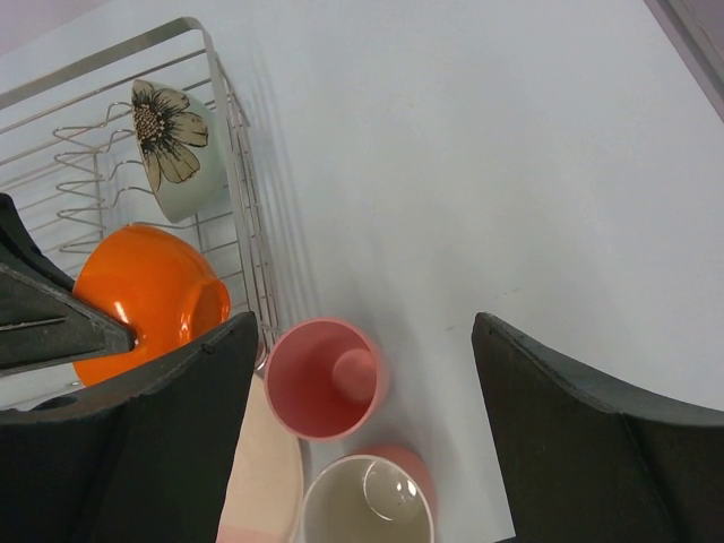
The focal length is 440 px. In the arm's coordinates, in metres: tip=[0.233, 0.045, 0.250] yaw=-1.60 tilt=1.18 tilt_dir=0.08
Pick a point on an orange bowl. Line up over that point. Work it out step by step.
Orange bowl: pixel (144, 276)
Spot straight below the gripper: (437, 357)
Gap right in the picture ≈ -0.142 m
Gap up in the picture ≈ 0.036 m
Picture right, in the arm's axes = (cos(yaw), sin(yaw)) = (cos(-1.60), sin(-1.60)) = (-0.029, -1.000)
Picture up, in the arm's axes = (-sin(yaw), cos(yaw)) = (1.000, -0.029)
Move = gap right × picture right + gap up × picture up = -0.142 × (-0.029, -1.000) + 0.036 × (1.000, -0.029) = (0.040, 0.141) m
Target = tip + move = (0.233, 0.045) + (0.040, 0.141) = (0.273, 0.186) m
Length of the move = √(0.040² + 0.141²) = 0.147 m
Lined up before the move (within 0.02 m)? 0.147 ≥ 0.02, so no
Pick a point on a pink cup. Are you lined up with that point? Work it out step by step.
Pink cup: pixel (325, 378)
Spot straight below the gripper: (437, 357)
Gap right in the picture ≈ -0.091 m
Gap up in the picture ≈ -0.016 m
Picture right, in the arm's axes = (cos(yaw), sin(yaw)) = (cos(-1.60), sin(-1.60)) = (-0.029, -1.000)
Picture up, in the arm's axes = (-sin(yaw), cos(yaw)) = (1.000, -0.029)
Move = gap right × picture right + gap up × picture up = -0.091 × (-0.029, -1.000) + (-0.016) × (1.000, -0.029) = (-0.013, 0.091) m
Target = tip + move = (0.233, 0.045) + (-0.013, 0.091) = (0.220, 0.136) m
Length of the move = √((-0.013)² + 0.091²) = 0.092 m
Lined up (within 0.02 m)? 0.092 ≥ 0.02, so no
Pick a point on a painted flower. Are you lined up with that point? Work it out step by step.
Painted flower: pixel (166, 129)
Spot straight below the gripper: (437, 357)
Gap right in the picture ≈ -0.179 m
Gap up in the picture ≈ 0.163 m
Picture right, in the arm's axes = (cos(yaw), sin(yaw)) = (cos(-1.60), sin(-1.60)) = (-0.029, -1.000)
Picture up, in the arm's axes = (-sin(yaw), cos(yaw)) = (1.000, -0.029)
Move = gap right × picture right + gap up × picture up = -0.179 × (-0.029, -1.000) + 0.163 × (1.000, -0.029) = (0.168, 0.174) m
Target = tip + move = (0.233, 0.045) + (0.168, 0.174) = (0.401, 0.219) m
Length of the move = √(0.168² + 0.174²) = 0.242 m
Lined up (within 0.02 m)? 0.242 ≥ 0.02, so no
